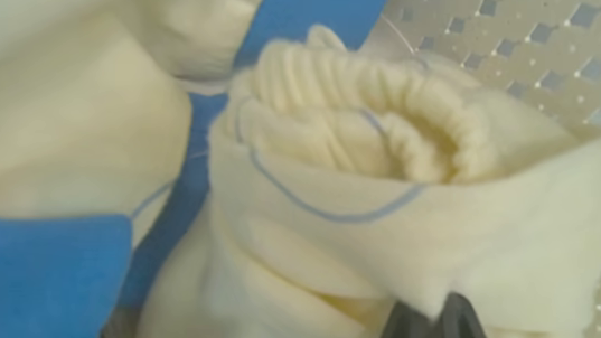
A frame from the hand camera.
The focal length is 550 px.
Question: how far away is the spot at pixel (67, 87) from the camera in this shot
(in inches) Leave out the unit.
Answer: 4.7

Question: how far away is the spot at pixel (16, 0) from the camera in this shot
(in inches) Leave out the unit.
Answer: 4.5

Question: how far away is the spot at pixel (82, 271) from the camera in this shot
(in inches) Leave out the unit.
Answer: 4.6

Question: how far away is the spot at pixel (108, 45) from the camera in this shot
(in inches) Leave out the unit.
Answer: 4.9

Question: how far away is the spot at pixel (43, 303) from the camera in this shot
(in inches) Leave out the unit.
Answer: 4.5

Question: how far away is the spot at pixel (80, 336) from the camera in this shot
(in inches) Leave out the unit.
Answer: 4.7

